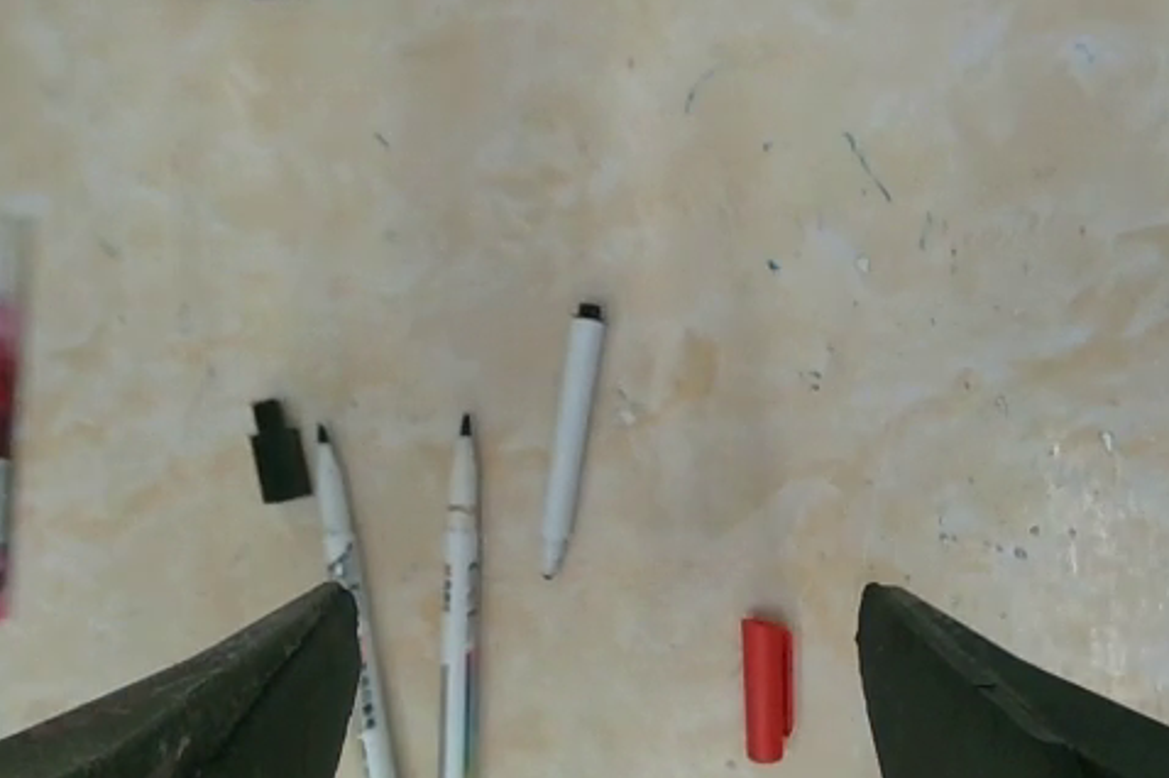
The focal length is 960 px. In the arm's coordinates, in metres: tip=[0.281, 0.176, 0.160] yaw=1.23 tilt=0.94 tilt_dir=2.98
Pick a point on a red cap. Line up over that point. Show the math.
Red cap: pixel (769, 642)
Spot straight below the gripper: (727, 560)
Gap right in the image: about 0.012 m
Gap up in the image: about -0.023 m
Image right, in the arm's axes = (cos(yaw), sin(yaw)) = (cos(1.23), sin(1.23)) = (0.334, 0.942)
Image up, in the arm's axes = (-sin(yaw), cos(yaw)) = (-0.942, 0.334)
Move = gap right * image right + gap up * image up = 0.012 * (0.334, 0.942) + (-0.023) * (-0.942, 0.334) = (0.026, 0.004) m
Target = tip + move = (0.281, 0.176) + (0.026, 0.004) = (0.307, 0.180) m
Length of the move = sqrt(0.026^2 + 0.004^2) = 0.026 m
Already lined up (within 0.02 m)? 0.026 >= 0.02, so no
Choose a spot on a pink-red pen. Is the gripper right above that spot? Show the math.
Pink-red pen: pixel (8, 233)
Spot straight below the gripper: (727, 560)
Gap right in the image: about -0.254 m
Gap up in the image: about 0.112 m
Image right, in the arm's axes = (cos(yaw), sin(yaw)) = (cos(1.23), sin(1.23)) = (0.334, 0.942)
Image up, in the arm's axes = (-sin(yaw), cos(yaw)) = (-0.942, 0.334)
Move = gap right * image right + gap up * image up = -0.254 * (0.334, 0.942) + 0.112 * (-0.942, 0.334) = (-0.190, -0.202) m
Target = tip + move = (0.281, 0.176) + (-0.190, -0.202) = (0.091, -0.026) m
Length of the move = sqrt((-0.190)^2 + (-0.202)^2) = 0.277 m
Lined up (within 0.02 m)? 0.277 >= 0.02, so no
